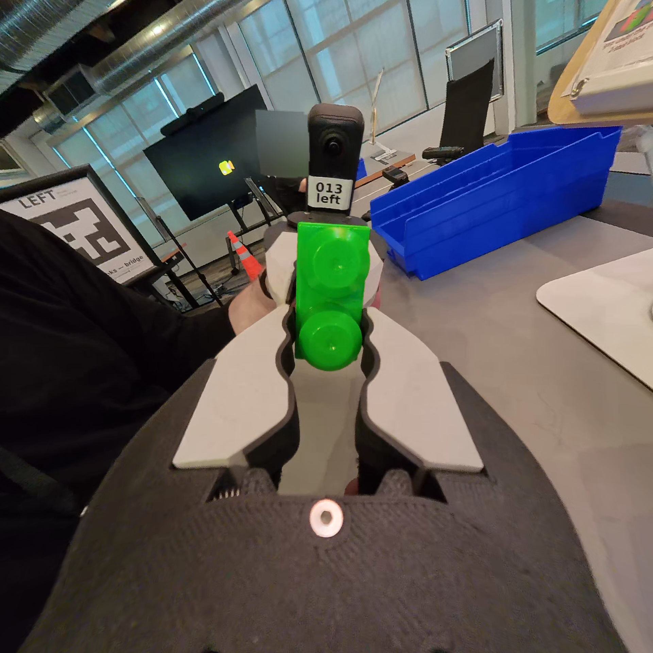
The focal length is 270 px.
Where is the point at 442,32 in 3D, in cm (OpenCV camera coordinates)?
(164.7, -416.2, 387.3)

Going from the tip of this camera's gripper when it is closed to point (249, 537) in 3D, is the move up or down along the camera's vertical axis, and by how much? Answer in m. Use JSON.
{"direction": "down", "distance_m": 0.044}

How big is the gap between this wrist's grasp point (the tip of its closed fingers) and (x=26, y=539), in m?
0.289

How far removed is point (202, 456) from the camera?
0.064 m

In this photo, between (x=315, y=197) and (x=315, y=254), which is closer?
(x=315, y=254)

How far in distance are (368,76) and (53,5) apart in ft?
11.904

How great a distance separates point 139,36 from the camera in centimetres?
335.3

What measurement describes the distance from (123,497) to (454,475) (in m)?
0.071

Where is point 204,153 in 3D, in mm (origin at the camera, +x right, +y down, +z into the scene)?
(-1573, -2235, 3534)

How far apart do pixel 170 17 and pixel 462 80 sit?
13.753 feet

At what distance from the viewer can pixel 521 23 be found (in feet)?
11.529

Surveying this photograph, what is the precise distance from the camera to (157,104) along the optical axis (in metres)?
4.307

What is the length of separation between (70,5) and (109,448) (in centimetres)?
401.7

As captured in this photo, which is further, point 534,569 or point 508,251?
point 508,251

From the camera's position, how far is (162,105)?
4315mm

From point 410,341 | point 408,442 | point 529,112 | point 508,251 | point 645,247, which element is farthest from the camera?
point 529,112

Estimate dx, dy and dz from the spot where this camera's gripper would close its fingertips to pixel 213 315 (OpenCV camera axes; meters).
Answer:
(-0.162, -0.008, 0.247)

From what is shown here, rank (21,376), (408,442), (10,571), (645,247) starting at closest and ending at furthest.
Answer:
(408,442) → (10,571) → (21,376) → (645,247)

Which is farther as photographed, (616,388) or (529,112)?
(529,112)

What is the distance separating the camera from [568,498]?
0.164 m

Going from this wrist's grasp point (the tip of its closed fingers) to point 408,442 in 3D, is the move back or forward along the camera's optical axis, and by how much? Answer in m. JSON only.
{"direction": "back", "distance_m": 0.077}

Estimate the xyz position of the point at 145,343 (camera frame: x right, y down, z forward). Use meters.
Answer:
(-0.246, 0.023, 0.371)

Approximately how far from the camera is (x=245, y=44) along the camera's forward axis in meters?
3.921

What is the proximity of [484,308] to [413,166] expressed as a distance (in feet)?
5.404

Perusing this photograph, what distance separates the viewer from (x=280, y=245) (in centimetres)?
19.7

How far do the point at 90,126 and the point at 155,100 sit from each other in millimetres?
1207

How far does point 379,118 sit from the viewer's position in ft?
14.504
